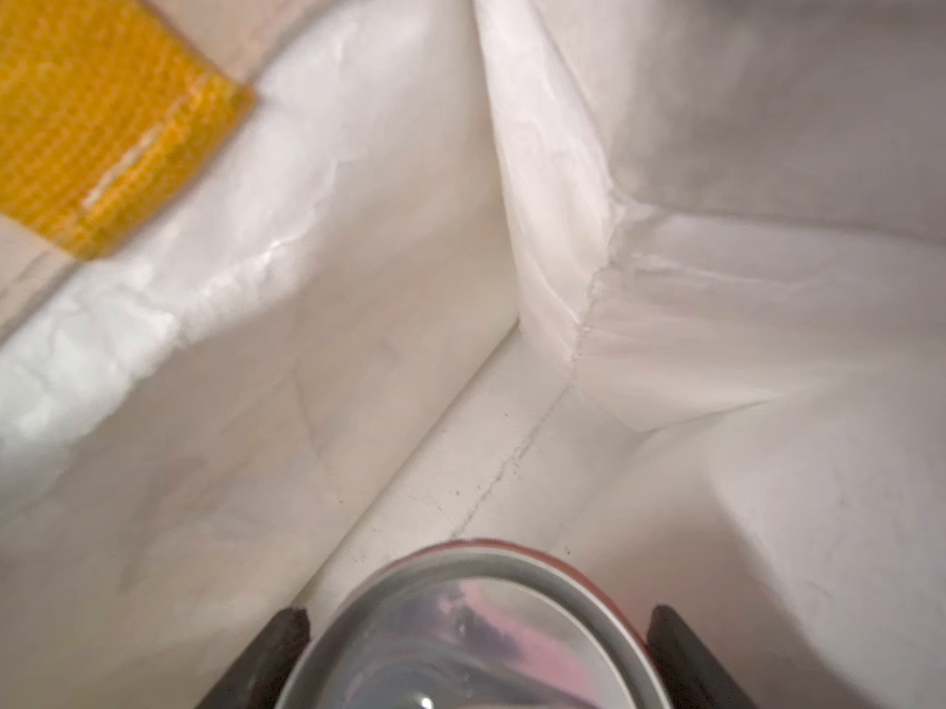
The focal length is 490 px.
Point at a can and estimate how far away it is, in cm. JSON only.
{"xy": [472, 700], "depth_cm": 8.0}
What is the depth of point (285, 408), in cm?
13.5
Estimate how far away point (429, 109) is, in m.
0.10
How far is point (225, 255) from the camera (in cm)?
9.1
